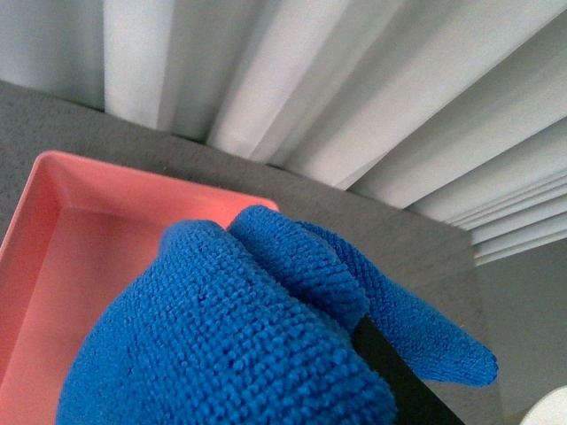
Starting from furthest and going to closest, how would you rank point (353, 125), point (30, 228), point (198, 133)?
point (198, 133) → point (353, 125) → point (30, 228)

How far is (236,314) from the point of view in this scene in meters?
0.067

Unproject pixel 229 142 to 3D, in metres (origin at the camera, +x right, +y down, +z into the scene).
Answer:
(-0.078, -0.108, 0.510)

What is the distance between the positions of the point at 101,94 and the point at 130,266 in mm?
246

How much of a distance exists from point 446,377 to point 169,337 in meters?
0.090

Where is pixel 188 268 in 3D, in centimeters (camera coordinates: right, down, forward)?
(-2.1, 1.2, 7.9)

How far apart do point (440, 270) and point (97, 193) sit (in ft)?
1.912

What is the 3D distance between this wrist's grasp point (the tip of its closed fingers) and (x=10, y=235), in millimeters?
307

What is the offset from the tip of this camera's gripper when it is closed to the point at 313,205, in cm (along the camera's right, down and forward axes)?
(4.1, -4.1, 48.3)

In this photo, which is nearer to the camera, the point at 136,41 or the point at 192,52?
the point at 136,41

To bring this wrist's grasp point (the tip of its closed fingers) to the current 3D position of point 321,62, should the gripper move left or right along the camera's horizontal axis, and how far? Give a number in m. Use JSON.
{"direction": "right", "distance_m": 0.034}

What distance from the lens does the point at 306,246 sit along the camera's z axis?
0.080 meters

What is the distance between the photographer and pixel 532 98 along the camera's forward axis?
1.444ft

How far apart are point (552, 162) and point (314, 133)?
369 millimetres

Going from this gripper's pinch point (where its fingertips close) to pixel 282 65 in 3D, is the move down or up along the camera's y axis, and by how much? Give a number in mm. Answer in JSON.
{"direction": "up", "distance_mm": 186}

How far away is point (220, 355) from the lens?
0.209 feet

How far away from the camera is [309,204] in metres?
0.581

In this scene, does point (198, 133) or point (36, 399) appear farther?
point (198, 133)

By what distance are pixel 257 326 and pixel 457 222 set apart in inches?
29.38

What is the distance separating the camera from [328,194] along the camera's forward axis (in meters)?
0.609

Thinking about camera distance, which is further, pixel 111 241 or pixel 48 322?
pixel 111 241

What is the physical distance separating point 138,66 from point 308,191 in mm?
311

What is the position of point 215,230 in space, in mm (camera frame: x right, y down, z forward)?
(-17, 3, 87)

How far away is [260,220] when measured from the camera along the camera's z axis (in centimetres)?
9.1

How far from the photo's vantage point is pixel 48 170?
0.346m

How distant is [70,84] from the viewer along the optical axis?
47.9 cm

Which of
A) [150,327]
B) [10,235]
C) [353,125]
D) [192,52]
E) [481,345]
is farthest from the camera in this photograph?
[353,125]
